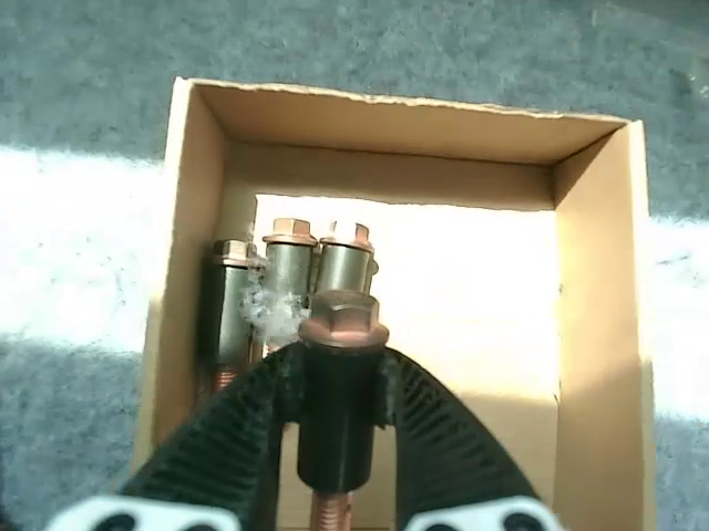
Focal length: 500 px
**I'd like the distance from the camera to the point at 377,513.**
189 millimeters

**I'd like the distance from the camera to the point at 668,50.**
228 millimeters

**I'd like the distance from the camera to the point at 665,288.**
214 millimeters

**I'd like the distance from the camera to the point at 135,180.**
193 millimeters

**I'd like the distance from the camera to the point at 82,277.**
186 millimeters

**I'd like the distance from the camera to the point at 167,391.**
147 millimeters

